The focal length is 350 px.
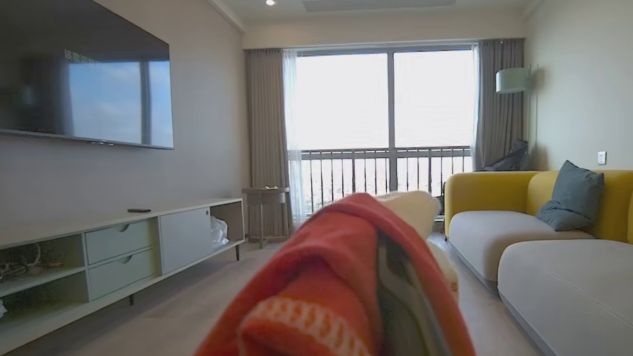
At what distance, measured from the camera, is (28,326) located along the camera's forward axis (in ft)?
4.30

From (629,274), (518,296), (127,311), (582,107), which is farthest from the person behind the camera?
(582,107)

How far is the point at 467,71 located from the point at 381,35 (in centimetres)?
99.0

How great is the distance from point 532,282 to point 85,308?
170.9 cm

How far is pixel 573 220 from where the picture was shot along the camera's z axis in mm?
1563

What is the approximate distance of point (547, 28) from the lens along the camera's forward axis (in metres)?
2.72

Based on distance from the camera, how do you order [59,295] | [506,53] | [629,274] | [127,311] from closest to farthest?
1. [629,274]
2. [59,295]
3. [127,311]
4. [506,53]

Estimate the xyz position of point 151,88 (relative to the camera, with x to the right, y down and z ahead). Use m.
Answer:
(-0.979, -0.537, 2.264)

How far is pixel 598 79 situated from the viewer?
200.6cm

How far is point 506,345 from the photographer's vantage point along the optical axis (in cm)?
125.8

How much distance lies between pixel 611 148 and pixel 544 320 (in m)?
1.48

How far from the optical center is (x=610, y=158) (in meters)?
1.90

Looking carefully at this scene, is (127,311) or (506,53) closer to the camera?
(127,311)

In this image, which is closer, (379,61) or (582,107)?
(582,107)

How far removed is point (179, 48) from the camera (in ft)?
8.78

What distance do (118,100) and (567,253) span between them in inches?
89.11

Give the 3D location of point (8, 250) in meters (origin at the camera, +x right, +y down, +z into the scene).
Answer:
(-1.091, 0.260, 1.383)

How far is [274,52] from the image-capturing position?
3.65m

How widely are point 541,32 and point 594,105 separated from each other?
45.05 inches

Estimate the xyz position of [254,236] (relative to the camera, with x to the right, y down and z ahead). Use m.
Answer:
(-0.562, 0.552, 3.385)

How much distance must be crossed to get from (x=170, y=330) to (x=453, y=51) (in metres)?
3.46

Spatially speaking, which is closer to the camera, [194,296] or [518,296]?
[518,296]

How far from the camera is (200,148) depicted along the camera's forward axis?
2888 mm
